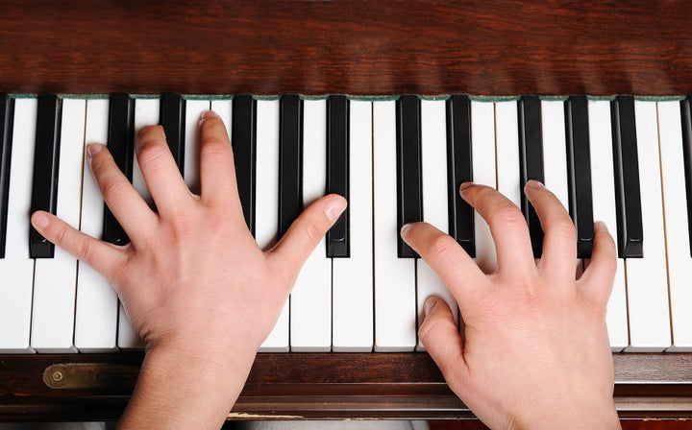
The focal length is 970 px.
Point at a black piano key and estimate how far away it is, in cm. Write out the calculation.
Location: (46, 169)
Endpoints: (38, 257), (50, 94)
Apparent span = √((50 - 38)² + (257 - 94)²) = 163 px
True span ≈ 9.5 cm
Depth = focal length · true span / apparent span = 970 · 9.5 / 163 = 56.5 cm
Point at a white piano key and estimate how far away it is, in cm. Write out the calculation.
Location: (61, 262)
Endpoints: (50, 350), (77, 99)
Apparent span = √((77 - 50)² + (350 - 99)²) = 252 px
True span ≈ 14.5 cm
Depth = focal length · true span / apparent span = 970 · 14.5 / 252 = 55.8 cm
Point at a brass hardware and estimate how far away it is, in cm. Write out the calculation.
Location: (90, 376)
Endpoints: (43, 376), (136, 376)
Apparent span = 136 - 43 = 93 px
True span ≈ 5.3 cm
Depth = focal length · true span / apparent span = 970 · 5.3 / 93 = 55.3 cm
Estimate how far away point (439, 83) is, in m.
0.562
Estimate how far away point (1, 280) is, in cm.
55.3
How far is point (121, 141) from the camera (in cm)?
56.6
